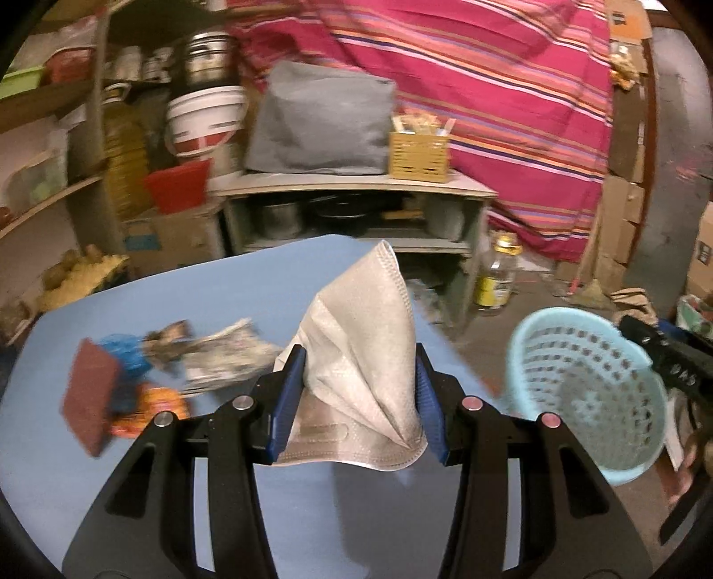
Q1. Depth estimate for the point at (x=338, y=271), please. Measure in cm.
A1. I'd say 39.7 cm.

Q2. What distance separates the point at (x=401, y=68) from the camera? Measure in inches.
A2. Close to 29.5 in.

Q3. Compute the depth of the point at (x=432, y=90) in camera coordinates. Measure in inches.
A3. I'd estimate 31.1 in.

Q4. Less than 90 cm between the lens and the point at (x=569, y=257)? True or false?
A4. False

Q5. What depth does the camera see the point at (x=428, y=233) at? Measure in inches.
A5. I'd estimate 33.6 in.

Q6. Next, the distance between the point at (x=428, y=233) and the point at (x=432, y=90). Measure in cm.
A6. 54.4 cm or so.

